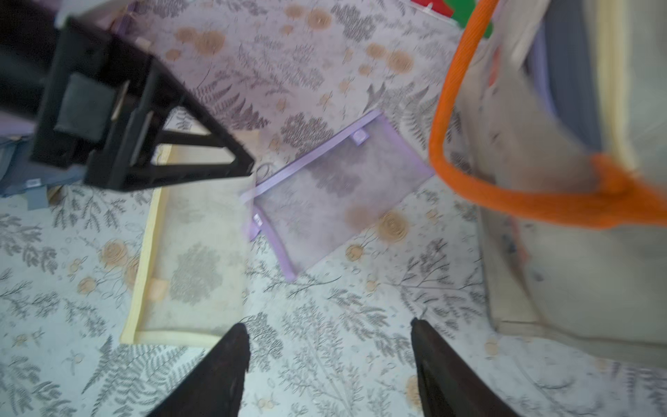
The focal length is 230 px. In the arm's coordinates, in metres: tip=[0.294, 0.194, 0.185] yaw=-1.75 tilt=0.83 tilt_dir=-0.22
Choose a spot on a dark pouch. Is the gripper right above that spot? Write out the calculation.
Dark pouch: at (570, 72)
Where the gripper would land: (323, 314)
Gap right in the image: about 0.177 m
Gap up in the image: about 0.160 m
Image right, in the arm's axes = (cos(yaw), sin(yaw)) = (cos(-1.75), sin(-1.75)) = (-0.178, -0.984)
Image up, in the arm's axes = (-sin(yaw), cos(yaw)) = (0.984, -0.178)
Move = gap right * image right + gap up * image up = 0.177 * (-0.178, -0.984) + 0.160 * (0.984, -0.178) = (0.126, -0.203) m
Goal = tip + move = (0.294, 0.194) + (0.126, -0.203) = (0.420, -0.009) m
Distance to move = sqrt(0.126^2 + (-0.203)^2) = 0.239 m
Lined up (within 0.02 m)? 0.239 >= 0.02, so no
